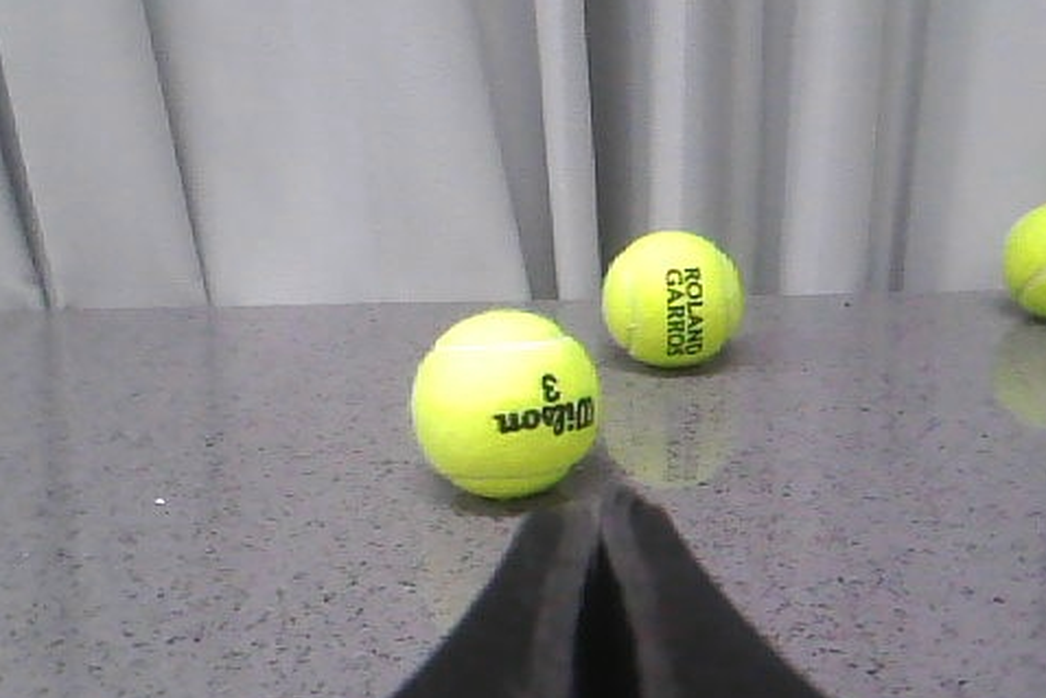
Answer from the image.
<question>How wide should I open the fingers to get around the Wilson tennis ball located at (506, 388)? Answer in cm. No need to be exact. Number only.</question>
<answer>6</answer>
